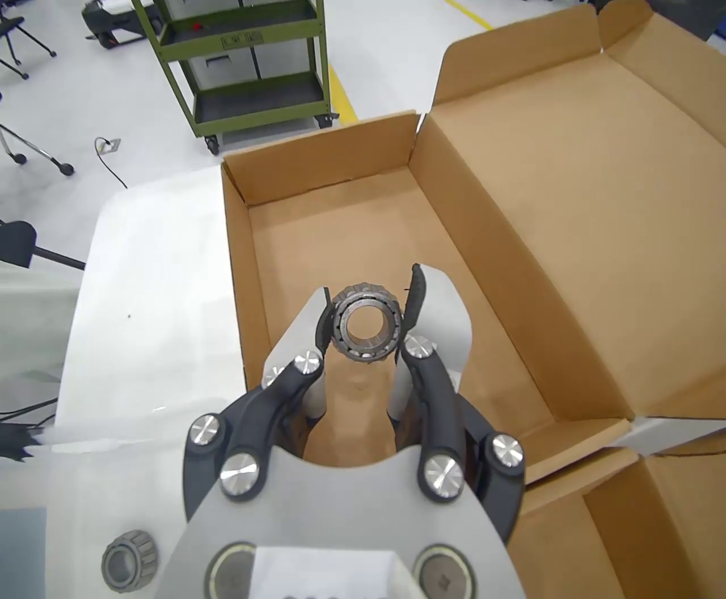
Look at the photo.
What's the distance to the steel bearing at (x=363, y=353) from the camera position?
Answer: Approximately 12.1 cm
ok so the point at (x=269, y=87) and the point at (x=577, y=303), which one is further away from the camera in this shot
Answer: The point at (x=269, y=87)
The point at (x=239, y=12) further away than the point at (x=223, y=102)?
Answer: No
